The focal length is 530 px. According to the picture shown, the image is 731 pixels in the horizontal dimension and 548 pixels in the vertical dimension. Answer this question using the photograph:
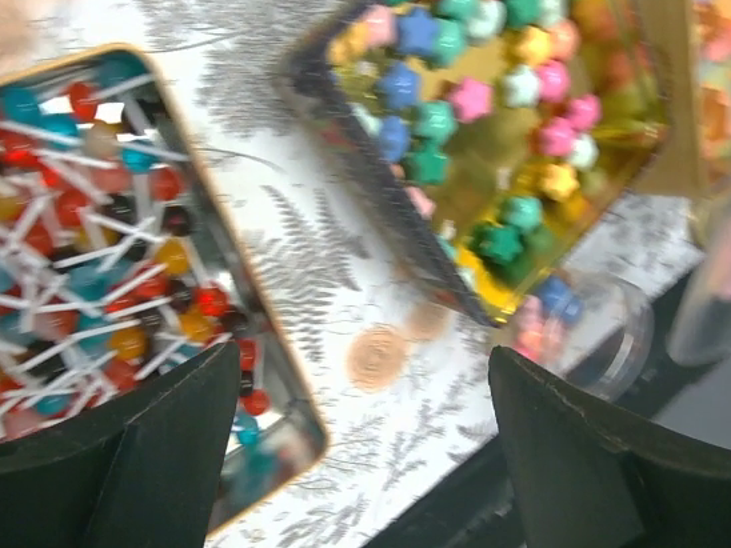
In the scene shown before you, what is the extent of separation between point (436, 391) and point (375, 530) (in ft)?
0.33

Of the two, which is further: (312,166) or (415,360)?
(415,360)

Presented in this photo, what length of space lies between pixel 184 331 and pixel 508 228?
7.61 inches

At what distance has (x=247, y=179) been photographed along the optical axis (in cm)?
25.0

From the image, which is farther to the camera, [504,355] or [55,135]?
[55,135]

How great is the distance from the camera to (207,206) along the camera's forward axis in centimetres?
21.9

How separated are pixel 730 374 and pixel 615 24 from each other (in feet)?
1.37

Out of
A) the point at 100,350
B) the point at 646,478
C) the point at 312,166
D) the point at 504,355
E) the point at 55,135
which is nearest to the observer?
the point at 646,478

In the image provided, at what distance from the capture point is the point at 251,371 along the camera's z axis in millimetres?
258

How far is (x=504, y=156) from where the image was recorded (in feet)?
1.04

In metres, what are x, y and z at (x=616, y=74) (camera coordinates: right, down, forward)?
(0.154, -0.122, 0.321)

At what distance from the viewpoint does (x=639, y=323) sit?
0.33 metres

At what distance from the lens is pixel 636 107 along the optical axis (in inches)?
12.58

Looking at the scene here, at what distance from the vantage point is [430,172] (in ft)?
0.90

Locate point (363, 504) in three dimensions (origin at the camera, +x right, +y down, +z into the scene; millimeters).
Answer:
(-1, 147, 327)

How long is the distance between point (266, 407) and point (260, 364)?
0.072 feet

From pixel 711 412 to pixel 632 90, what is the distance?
1.285 feet

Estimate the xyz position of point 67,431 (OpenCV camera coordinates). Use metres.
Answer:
(-0.048, 0.026, 0.083)

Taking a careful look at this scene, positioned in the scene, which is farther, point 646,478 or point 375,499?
point 375,499

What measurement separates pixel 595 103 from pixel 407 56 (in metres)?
0.14

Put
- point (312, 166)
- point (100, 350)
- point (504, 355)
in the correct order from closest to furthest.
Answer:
point (504, 355)
point (100, 350)
point (312, 166)

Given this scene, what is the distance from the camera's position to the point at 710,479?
0.06 m

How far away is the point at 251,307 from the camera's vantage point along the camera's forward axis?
0.831ft
